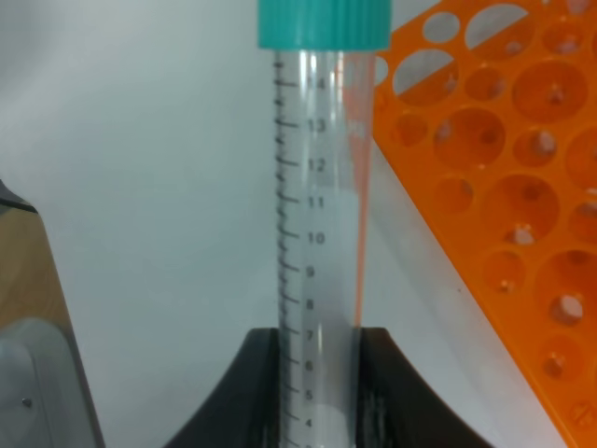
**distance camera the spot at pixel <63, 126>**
Around 33.5cm

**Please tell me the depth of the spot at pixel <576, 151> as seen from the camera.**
Around 22.3cm

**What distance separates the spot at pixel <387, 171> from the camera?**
Around 28.8cm

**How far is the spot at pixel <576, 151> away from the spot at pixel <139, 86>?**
Around 22.8cm

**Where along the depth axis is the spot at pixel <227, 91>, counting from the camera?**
Around 30.6cm

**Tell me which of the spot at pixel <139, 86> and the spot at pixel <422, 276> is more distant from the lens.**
The spot at pixel <139, 86>

